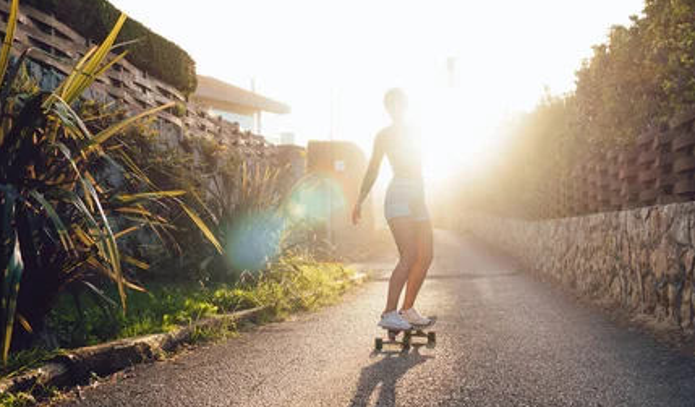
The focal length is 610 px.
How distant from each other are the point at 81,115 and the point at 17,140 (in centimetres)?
123

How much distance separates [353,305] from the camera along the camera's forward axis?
26.0 ft

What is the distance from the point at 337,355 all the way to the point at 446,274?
7.92 meters

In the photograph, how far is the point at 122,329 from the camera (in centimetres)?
461

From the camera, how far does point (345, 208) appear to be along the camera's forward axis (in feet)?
64.7

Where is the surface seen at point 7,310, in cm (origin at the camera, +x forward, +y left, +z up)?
(318, 172, -54)

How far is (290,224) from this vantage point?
8853 mm

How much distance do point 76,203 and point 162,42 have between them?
8.14 meters

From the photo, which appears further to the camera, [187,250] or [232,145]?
[232,145]

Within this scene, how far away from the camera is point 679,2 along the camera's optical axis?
6.86 m

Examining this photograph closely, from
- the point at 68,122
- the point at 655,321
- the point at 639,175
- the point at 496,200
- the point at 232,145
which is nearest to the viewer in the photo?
the point at 68,122

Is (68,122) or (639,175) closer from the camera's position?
(68,122)

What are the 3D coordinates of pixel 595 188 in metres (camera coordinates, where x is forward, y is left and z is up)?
(9.69, -4.01, 0.24)

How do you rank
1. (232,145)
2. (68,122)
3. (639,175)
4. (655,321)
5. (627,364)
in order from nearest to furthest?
(68,122)
(627,364)
(655,321)
(639,175)
(232,145)

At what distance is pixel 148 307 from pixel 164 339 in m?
1.00

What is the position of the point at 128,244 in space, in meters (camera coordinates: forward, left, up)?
(7.55, 2.64, -0.49)

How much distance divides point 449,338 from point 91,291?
118 inches

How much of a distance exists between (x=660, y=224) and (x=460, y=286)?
4332mm

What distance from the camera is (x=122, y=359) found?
13.8 feet

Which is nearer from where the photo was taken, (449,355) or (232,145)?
(449,355)

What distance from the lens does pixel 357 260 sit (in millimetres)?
17591

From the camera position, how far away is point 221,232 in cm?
791

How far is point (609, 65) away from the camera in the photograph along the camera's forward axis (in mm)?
8992
